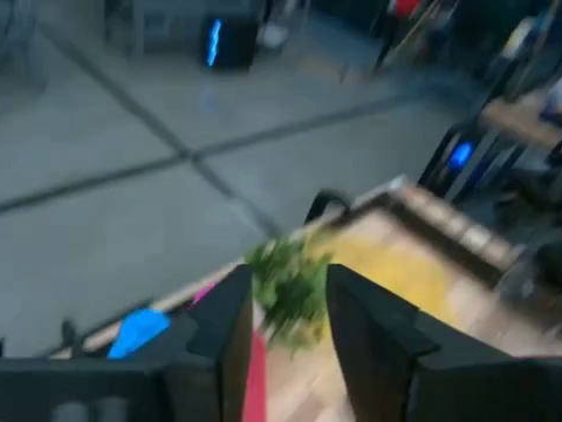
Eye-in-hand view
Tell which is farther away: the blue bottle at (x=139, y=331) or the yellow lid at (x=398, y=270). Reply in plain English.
Comparing the yellow lid at (x=398, y=270) and the blue bottle at (x=139, y=331), the more distant object is the yellow lid.
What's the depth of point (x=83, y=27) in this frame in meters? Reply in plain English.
Point (x=83, y=27) sits 3.66m from the camera.
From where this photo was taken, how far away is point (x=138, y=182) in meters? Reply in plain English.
From the lens, point (x=138, y=182) is about 2.16m away.
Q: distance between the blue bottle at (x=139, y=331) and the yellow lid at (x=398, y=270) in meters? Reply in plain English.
In the real scene, the blue bottle at (x=139, y=331) and the yellow lid at (x=398, y=270) are separated by 0.53m, point to point.
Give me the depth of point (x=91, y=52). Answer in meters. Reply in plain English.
The distance between the lens and point (x=91, y=52) is 3.34m.
